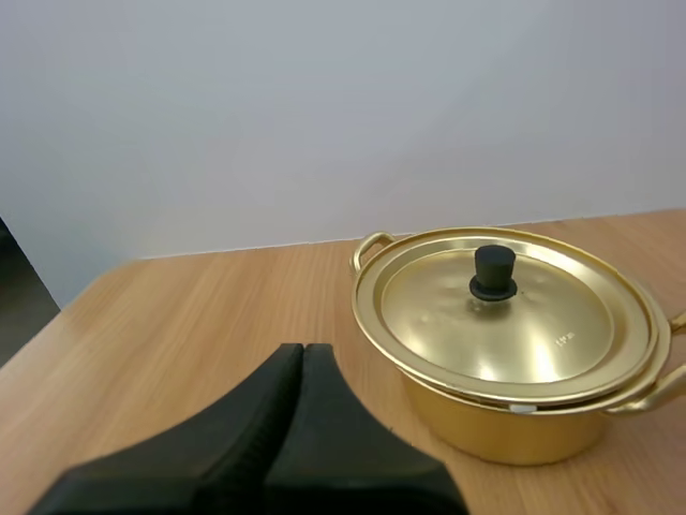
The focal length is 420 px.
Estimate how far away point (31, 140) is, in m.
0.451
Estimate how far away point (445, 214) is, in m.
0.486
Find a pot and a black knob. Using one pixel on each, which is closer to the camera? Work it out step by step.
Pot: pixel (520, 340), depth ≈ 22.4 cm
Black knob: pixel (491, 284), depth ≈ 24.6 cm
Compare the depths: 22.4 < 24.6
Closer to the camera: pot
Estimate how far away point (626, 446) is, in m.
0.234
